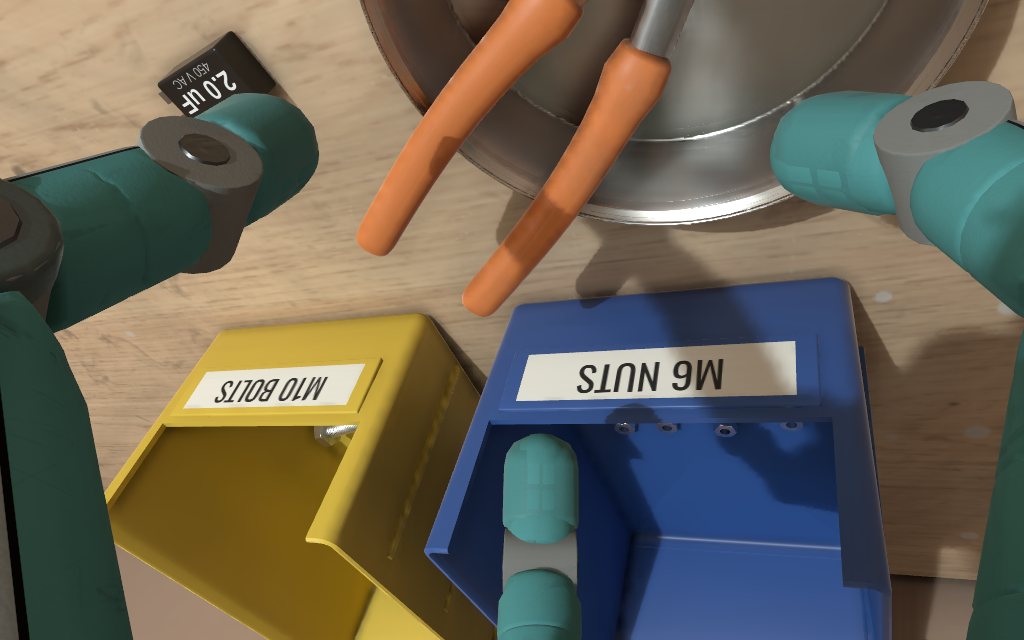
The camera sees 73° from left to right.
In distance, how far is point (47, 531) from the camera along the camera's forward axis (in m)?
0.06

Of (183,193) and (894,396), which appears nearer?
(183,193)

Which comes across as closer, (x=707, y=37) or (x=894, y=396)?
(x=707, y=37)

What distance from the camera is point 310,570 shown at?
0.46 metres

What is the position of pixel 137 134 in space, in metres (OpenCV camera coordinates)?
(-0.164, -0.081, 0.304)

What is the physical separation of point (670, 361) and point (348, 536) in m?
0.14

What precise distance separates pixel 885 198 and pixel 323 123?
0.21m

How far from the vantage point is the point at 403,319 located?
34.9cm

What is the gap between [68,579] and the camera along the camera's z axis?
0.06 m

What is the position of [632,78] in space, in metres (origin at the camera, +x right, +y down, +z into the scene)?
(0.031, -0.063, 0.181)

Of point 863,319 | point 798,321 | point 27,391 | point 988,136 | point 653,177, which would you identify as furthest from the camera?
point 863,319

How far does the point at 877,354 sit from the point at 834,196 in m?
0.20

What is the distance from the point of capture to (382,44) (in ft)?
0.64

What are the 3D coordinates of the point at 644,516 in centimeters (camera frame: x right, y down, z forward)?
(8.6, 12.7, 45.0)

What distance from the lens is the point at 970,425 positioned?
31.7cm

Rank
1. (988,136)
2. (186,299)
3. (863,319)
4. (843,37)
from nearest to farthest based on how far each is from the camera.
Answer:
1. (988,136)
2. (843,37)
3. (863,319)
4. (186,299)

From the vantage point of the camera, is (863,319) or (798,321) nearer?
(798,321)

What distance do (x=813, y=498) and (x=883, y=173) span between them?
312 millimetres

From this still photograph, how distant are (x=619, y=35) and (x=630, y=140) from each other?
0.119ft

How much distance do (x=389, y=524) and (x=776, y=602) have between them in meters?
0.25

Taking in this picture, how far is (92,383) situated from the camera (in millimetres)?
508

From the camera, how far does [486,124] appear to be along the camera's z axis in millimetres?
221

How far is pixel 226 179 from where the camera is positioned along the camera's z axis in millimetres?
115
